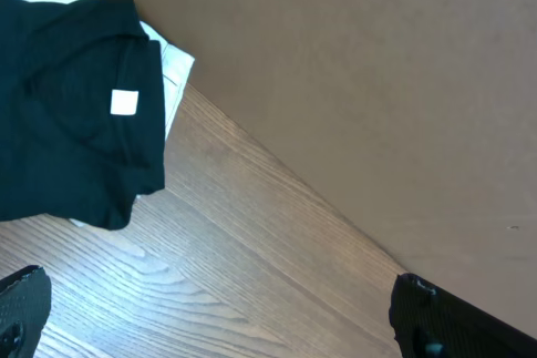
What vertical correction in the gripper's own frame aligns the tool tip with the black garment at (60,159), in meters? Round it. down: 0.09 meters
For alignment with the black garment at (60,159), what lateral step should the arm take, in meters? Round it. left: 0.16 meters
